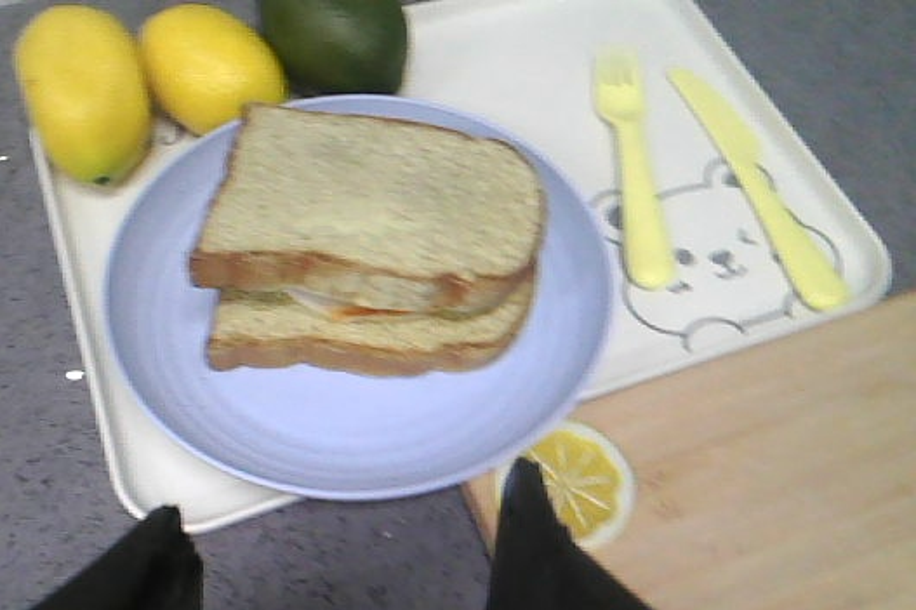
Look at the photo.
Prompt: Depth reading at the blue plate seen at (299,430)? Answer in cm.
Response: Approximately 37.9 cm

Prompt: Estimate the distance between the camera and the top bread seen at (372,212). Answer in cm.
Response: Approximately 35.2 cm

Prompt: width of the top bread seen at (372,212)? Answer in cm.
Response: Approximately 13.7 cm

